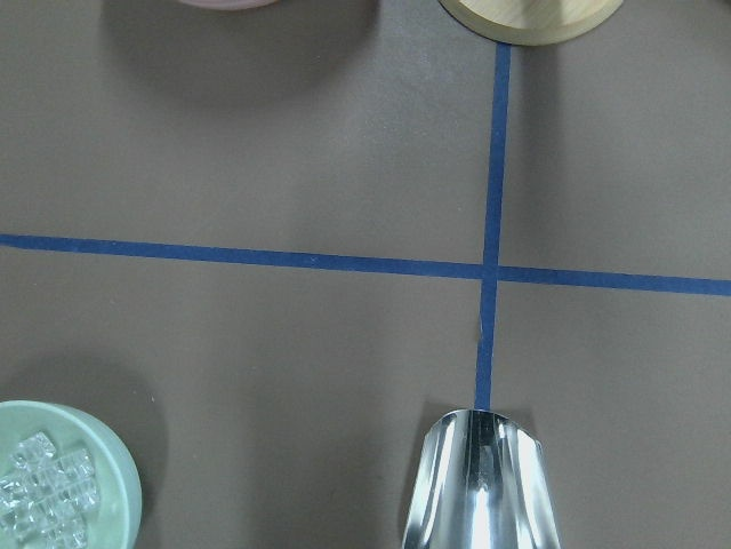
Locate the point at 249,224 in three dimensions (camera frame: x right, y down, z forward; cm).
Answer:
(-8.1, -3.3, 36.5)

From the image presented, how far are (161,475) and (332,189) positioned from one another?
0.739 feet

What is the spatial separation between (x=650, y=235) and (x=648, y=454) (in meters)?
0.140

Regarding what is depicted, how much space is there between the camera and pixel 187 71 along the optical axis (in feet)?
1.239

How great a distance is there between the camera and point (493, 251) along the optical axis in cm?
35.1

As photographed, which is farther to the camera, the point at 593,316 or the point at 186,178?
the point at 186,178

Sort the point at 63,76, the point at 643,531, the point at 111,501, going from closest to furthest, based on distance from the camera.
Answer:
the point at 643,531
the point at 111,501
the point at 63,76

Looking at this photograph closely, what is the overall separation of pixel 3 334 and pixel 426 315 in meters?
0.297

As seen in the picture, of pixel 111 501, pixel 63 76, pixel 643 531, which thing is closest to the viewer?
pixel 643 531

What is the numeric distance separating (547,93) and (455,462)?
0.249 m

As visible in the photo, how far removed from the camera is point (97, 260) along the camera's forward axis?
371mm

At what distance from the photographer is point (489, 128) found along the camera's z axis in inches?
14.07

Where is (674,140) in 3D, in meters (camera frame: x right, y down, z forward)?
(0.202, -0.087, 0.347)

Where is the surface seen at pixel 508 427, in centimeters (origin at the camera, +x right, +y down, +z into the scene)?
(8.8, 9.6, 32.8)

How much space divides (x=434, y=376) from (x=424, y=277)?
0.066 m

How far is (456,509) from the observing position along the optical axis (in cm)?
31.6

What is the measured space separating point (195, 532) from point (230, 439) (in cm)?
6.5

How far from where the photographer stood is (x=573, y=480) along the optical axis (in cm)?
33.6

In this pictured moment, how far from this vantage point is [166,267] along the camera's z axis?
36.7 centimetres

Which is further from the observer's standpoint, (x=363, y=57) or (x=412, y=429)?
(x=363, y=57)

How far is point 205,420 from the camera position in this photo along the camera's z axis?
1.170 ft

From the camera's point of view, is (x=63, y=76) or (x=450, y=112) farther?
(x=63, y=76)

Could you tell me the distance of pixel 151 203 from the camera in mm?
372
